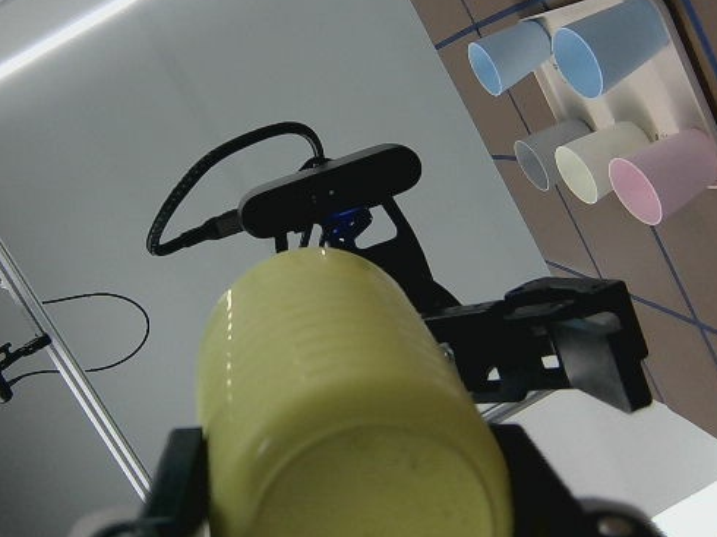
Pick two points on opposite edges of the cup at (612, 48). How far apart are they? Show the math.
Real size ≈ 6.6 cm
Endpoints: (597, 12), (624, 76)
Size in the image = √((624 - 597)² + (76 - 12)²) = 69 px
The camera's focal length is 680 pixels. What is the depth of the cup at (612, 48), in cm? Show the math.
Distance = focal length · real size / size in the image = 680 · 6.6 / 69 = 65.0 cm
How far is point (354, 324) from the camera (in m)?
0.141
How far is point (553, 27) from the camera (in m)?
0.833
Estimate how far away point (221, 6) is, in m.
2.288
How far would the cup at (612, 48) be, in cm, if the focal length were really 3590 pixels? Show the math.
Distance = focal length · real size / size in the image = 3590 · 6.6 / 69 = 343.4 cm
